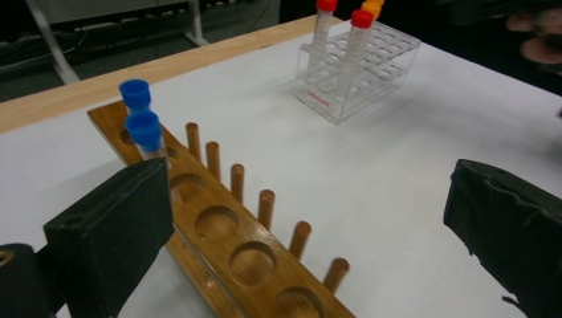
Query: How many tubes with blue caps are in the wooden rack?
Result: There are two tubes with blue caps.
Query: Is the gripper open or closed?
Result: It is open.
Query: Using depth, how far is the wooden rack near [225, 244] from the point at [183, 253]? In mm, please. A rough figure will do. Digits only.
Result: 85
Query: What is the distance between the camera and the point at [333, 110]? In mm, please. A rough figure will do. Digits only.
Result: 355
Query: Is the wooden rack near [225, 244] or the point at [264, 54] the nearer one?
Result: wooden rack near [225, 244]
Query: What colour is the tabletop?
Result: White
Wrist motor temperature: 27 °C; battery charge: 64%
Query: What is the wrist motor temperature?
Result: 27 °C
